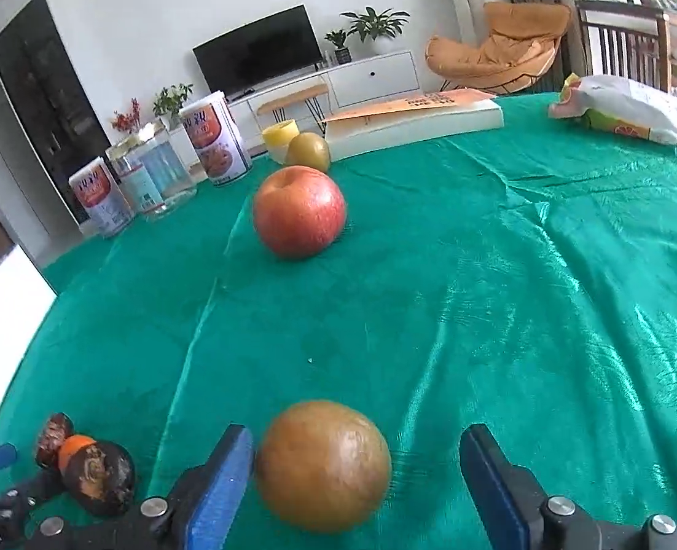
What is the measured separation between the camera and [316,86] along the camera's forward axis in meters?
2.468

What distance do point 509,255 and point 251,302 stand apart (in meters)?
0.169

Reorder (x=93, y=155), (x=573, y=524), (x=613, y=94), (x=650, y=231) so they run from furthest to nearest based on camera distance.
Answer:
(x=93, y=155), (x=613, y=94), (x=650, y=231), (x=573, y=524)

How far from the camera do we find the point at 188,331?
9.87 inches

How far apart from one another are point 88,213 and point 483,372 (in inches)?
23.14

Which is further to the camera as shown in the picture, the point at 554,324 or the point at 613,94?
the point at 613,94

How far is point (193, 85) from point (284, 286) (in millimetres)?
2966

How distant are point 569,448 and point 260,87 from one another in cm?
302.0

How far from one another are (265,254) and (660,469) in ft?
0.942

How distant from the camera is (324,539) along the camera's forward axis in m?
0.117

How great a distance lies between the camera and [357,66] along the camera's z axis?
2.412m

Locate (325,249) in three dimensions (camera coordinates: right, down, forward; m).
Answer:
(-0.009, -0.019, 0.274)

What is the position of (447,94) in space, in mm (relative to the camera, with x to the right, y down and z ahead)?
(138, -243, 445)

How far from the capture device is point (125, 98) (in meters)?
2.512

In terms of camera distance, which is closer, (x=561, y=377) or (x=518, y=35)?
(x=561, y=377)

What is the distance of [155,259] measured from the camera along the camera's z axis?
1.238 ft

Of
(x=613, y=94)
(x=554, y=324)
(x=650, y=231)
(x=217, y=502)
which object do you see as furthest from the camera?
(x=613, y=94)

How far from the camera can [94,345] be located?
0.941ft

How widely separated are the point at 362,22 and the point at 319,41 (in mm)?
345

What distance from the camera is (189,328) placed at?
0.253m

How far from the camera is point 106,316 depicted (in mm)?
319

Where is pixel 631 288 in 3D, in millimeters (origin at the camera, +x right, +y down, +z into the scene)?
(158, 1, 160)

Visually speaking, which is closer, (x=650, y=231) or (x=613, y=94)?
(x=650, y=231)
